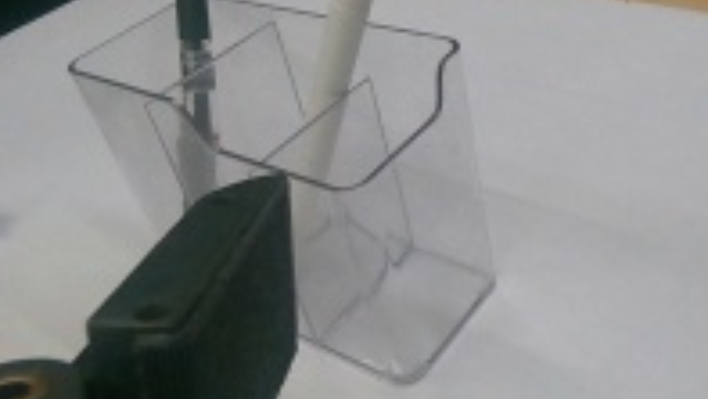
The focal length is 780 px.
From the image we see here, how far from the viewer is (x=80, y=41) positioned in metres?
0.562

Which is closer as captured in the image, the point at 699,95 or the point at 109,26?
the point at 699,95

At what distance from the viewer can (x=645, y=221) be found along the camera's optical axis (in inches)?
11.81

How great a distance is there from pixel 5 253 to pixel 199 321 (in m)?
0.343

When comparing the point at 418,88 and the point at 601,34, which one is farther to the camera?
the point at 601,34

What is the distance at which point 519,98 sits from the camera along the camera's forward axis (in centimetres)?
38.9

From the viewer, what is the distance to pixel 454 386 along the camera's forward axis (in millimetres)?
261

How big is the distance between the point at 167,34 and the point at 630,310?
0.197 m

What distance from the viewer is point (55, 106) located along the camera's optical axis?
48.9 cm

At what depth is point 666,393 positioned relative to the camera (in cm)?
23.8

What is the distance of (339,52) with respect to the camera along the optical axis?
0.265 meters

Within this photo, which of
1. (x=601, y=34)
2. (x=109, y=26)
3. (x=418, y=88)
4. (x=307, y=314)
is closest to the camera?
(x=418, y=88)

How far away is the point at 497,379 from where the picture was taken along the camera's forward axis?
258 millimetres

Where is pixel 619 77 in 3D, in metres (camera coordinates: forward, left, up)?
(0.384, -0.135, 0.062)

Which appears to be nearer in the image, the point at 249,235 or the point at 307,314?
the point at 249,235

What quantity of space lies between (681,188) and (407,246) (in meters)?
0.139

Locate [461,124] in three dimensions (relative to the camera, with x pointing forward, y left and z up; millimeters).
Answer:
(242, -34, 24)

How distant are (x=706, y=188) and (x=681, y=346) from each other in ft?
0.279

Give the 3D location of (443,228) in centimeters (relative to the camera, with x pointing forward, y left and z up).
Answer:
(25.1, -3.0, -0.9)

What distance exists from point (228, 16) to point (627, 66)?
0.209 meters

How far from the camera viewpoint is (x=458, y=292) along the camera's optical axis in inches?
10.71

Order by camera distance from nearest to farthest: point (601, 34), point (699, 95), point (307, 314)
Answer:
point (307, 314) → point (699, 95) → point (601, 34)
